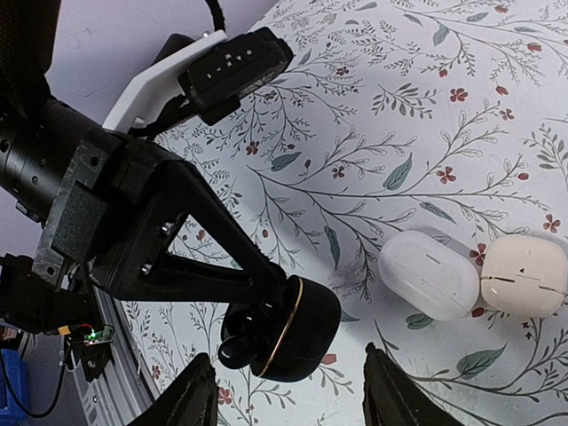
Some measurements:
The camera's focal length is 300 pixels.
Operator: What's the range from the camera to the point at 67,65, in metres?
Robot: Estimated at 0.368 metres.
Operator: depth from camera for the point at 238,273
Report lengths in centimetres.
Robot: Somewhere near 15.5 centimetres.
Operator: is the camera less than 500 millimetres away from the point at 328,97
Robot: yes
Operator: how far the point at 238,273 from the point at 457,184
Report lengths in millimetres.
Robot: Just about 156 millimetres.
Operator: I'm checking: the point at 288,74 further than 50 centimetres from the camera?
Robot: no
